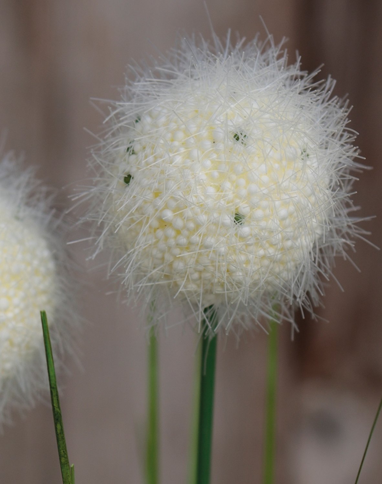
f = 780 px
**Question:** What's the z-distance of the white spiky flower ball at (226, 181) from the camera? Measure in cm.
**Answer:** I'd say 15.3 cm.

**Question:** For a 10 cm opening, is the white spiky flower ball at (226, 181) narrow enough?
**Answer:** Yes

